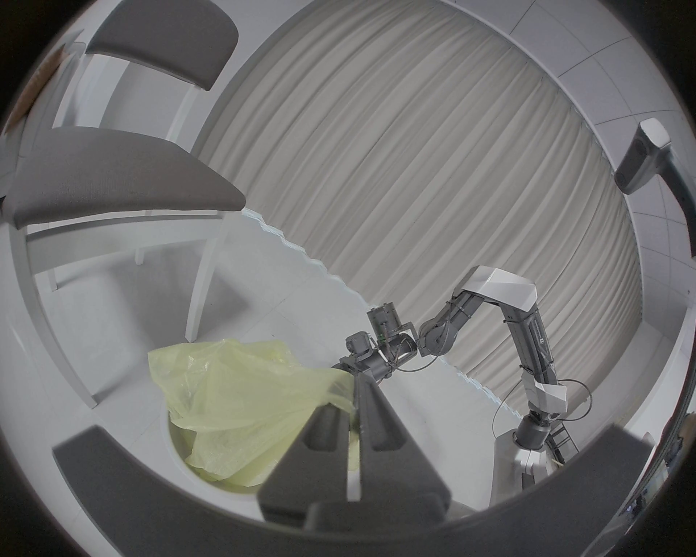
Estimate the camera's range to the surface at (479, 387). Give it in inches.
The camera is 55.1 in from the surface at (479, 387).
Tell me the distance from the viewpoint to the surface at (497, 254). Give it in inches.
It's about 44.1 in away.
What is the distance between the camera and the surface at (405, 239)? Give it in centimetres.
The camera is 123.4 cm from the surface at (405, 239).
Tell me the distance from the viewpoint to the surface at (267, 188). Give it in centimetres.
That's 131.0 cm.
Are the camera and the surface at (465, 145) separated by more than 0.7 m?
Yes.
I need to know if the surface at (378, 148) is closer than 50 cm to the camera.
No.
